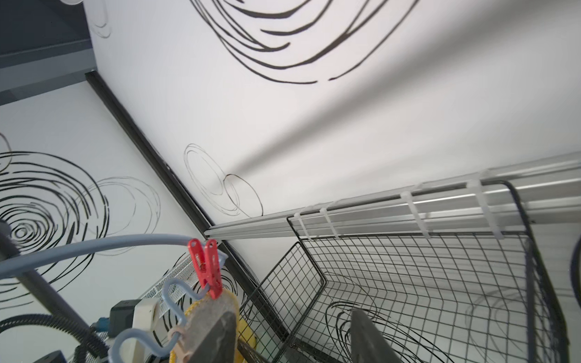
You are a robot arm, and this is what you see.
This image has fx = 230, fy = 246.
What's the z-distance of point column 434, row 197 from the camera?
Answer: 19.1 cm
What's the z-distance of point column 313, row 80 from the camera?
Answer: 23.7 cm
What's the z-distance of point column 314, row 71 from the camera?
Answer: 23.1 cm
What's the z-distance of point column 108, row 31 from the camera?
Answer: 46.3 cm
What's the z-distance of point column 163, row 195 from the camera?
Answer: 70.2 cm
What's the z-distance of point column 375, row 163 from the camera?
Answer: 24.6 cm
